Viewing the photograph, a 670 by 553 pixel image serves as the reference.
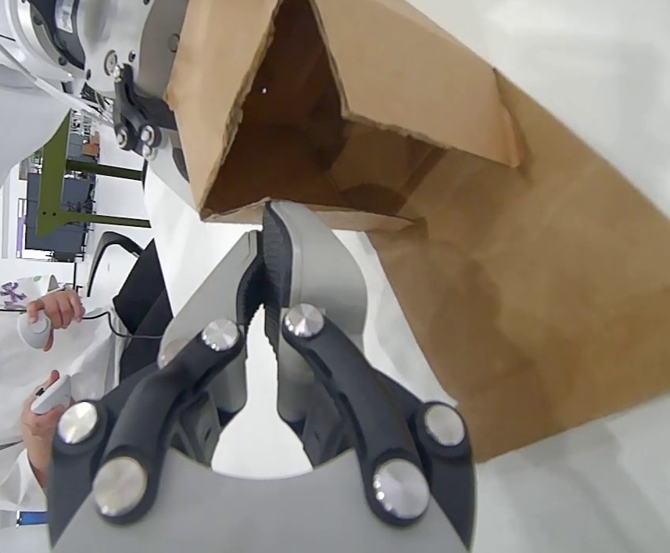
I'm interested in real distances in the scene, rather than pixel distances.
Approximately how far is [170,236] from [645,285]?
469mm

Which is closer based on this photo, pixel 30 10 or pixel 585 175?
pixel 585 175

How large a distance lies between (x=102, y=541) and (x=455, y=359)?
117 millimetres

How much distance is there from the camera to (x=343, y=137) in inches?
6.79

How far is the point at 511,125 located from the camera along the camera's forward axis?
0.121m

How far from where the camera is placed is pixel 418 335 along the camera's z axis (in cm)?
15.4

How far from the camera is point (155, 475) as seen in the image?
0.197 feet

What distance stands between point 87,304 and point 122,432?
3.161 feet

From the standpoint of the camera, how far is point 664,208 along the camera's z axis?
0.094m

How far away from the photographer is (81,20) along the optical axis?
0.497 feet

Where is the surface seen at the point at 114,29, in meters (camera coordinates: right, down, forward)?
(-0.105, -0.118, 0.149)

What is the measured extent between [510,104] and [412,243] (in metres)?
0.060

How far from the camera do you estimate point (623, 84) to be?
98mm

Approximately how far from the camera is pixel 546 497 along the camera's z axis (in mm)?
119

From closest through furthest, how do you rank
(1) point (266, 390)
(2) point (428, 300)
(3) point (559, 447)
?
(3) point (559, 447)
(2) point (428, 300)
(1) point (266, 390)

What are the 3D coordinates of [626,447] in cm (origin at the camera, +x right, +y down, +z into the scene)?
(7.3, 4.3, 10.3)

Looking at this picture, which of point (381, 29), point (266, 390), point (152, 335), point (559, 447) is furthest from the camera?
point (152, 335)

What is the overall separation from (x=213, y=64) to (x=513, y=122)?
10.1 cm

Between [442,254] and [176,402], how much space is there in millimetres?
106

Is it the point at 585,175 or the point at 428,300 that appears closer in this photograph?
the point at 585,175

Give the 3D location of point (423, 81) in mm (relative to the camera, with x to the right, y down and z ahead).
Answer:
(25, -53, 99)

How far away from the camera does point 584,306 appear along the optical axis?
109 millimetres

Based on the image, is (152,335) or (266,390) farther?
(152,335)
